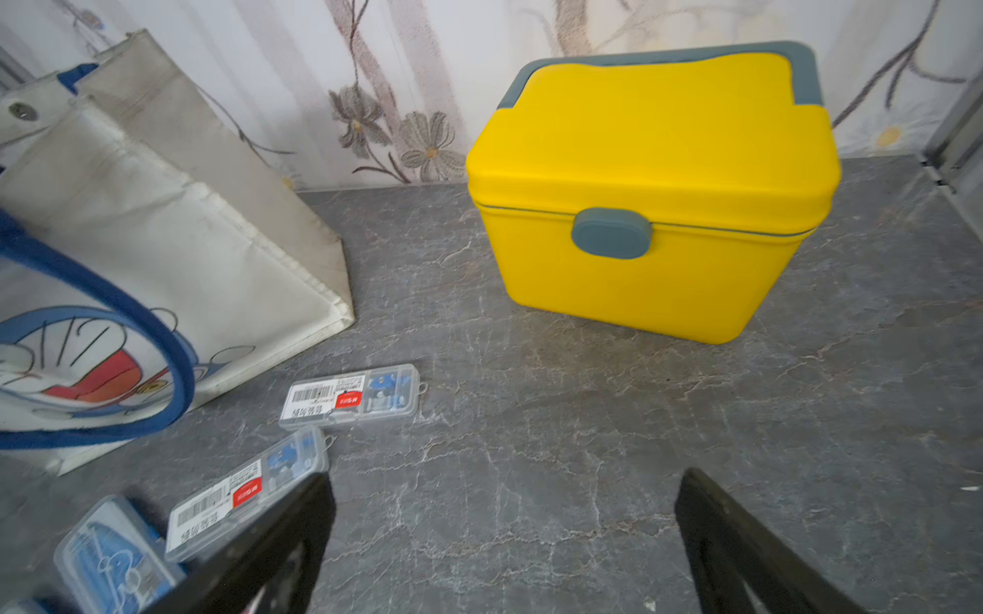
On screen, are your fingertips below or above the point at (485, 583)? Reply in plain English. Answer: In the 2D image, the fingertips are above the point at (485, 583).
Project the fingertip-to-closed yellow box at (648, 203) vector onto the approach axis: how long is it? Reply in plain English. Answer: Ignoring sideways offset, the closed yellow box is ahead of the fingertips along the gripper's pointing direction by 13.3 centimetres.
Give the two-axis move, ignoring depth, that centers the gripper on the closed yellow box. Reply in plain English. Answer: You point straight at the closed yellow box after moving 8.2 centimetres to the right and 4.6 centimetres up.
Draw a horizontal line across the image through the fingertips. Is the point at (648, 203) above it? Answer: Yes.
